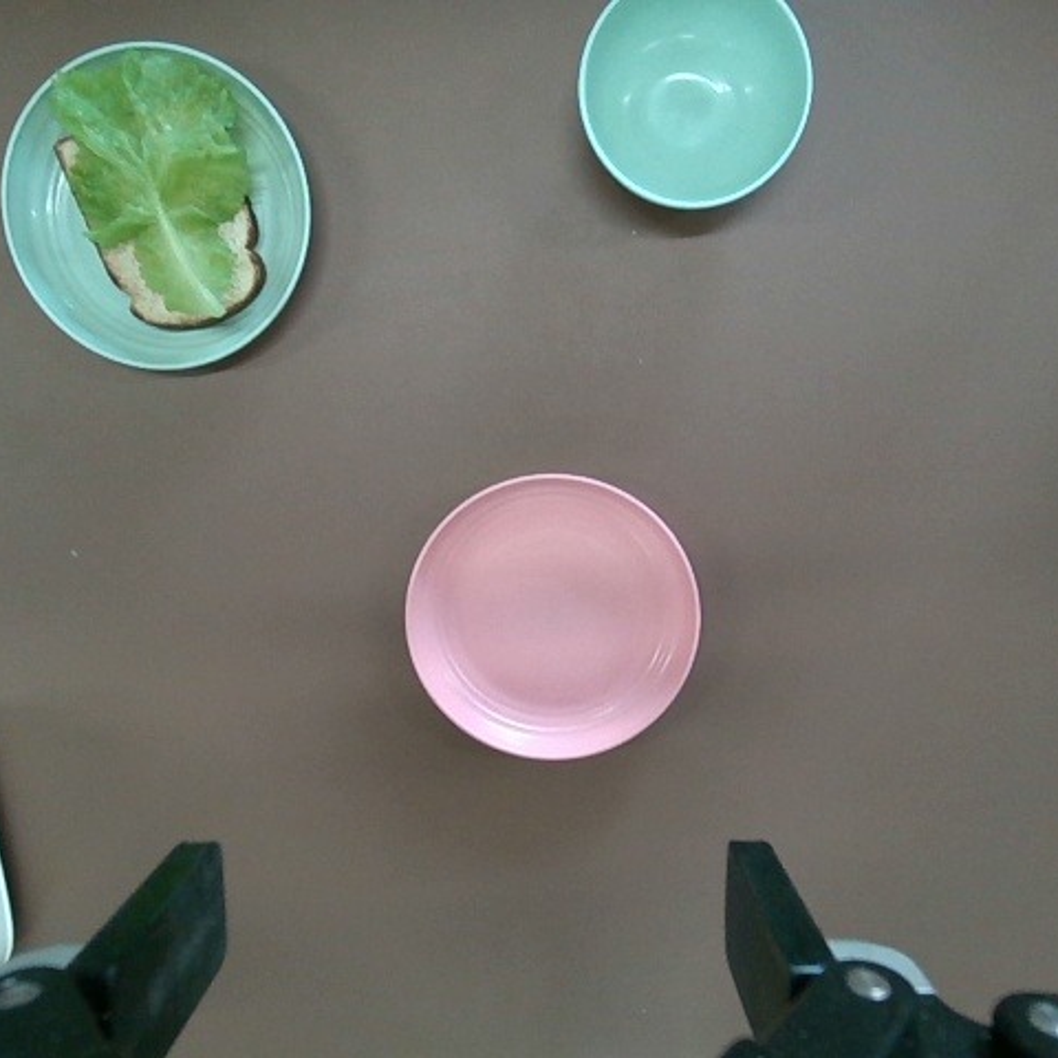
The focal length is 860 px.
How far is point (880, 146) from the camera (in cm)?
54.1
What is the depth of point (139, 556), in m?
0.60
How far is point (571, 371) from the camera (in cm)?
57.1
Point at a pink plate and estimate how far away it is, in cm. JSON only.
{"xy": [552, 594], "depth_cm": 59.4}
